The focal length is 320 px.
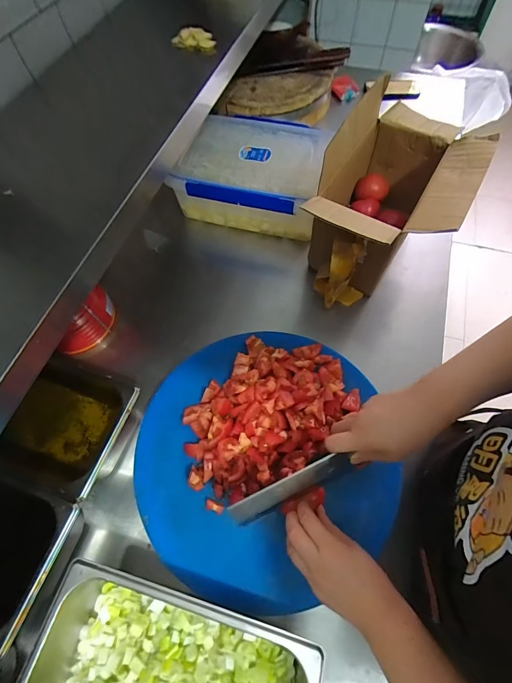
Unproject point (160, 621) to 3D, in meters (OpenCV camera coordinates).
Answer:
(-0.130, 0.379, 0.440)

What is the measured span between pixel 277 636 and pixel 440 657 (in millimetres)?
168

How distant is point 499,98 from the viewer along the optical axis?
1285 millimetres

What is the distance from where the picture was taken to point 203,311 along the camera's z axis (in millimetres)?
670

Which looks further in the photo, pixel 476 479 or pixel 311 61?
pixel 311 61

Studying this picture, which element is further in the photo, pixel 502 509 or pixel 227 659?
pixel 227 659

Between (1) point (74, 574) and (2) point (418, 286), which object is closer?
(1) point (74, 574)

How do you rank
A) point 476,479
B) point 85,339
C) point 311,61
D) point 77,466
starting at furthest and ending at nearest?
point 311,61
point 85,339
point 77,466
point 476,479

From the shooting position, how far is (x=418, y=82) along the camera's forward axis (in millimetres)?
1078

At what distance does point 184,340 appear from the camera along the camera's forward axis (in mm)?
651

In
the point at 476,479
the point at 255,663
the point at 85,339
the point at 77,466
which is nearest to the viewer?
the point at 476,479

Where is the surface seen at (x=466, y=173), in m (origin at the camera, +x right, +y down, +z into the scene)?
(0.350, -0.280, 0.541)

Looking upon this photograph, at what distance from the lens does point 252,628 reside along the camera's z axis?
0.38 metres

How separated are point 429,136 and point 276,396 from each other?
553 millimetres

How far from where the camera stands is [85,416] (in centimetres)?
58.6

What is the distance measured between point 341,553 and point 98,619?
0.35 metres

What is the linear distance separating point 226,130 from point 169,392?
1.962 ft

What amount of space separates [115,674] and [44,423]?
1.254ft

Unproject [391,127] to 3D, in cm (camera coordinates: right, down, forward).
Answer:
(26.6, -41.9, 63.5)

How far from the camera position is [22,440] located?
56.4 centimetres

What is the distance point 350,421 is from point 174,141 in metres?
0.74

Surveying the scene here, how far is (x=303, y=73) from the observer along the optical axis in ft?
2.86

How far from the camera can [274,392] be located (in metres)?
0.51
